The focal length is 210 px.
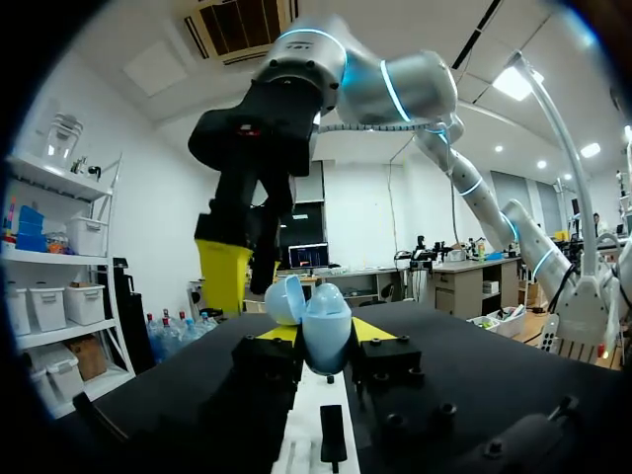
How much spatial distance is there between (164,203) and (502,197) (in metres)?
5.654

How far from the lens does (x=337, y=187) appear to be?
3188mm

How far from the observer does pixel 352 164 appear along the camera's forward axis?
3241 mm

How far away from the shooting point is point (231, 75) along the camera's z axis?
1272 millimetres

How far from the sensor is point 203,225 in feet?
0.289

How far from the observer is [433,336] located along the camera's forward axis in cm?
37.4

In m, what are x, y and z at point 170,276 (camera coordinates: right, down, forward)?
(-1.819, 0.408, 1.912)

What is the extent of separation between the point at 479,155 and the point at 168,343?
4812 millimetres

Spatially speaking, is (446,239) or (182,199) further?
(446,239)

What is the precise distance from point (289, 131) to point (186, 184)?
9.856ft

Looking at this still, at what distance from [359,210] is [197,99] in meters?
2.667

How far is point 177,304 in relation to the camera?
194.2 centimetres

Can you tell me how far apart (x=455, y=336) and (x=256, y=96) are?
1.669 ft

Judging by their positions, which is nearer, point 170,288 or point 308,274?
point 170,288

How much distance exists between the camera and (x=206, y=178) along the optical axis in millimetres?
2875

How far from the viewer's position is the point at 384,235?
3065 millimetres

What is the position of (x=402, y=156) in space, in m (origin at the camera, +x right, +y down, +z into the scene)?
(1.244, -1.375, 3.022)

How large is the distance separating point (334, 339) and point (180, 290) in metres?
2.720

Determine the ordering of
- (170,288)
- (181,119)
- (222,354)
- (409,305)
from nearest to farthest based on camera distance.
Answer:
(222,354)
(409,305)
(181,119)
(170,288)

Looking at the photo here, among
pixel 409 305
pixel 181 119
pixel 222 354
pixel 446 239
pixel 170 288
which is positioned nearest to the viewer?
pixel 222 354

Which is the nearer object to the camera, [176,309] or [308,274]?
[176,309]

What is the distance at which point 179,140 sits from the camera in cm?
193.7

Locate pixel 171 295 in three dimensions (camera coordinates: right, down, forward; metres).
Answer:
(-1.800, 0.637, 1.872)
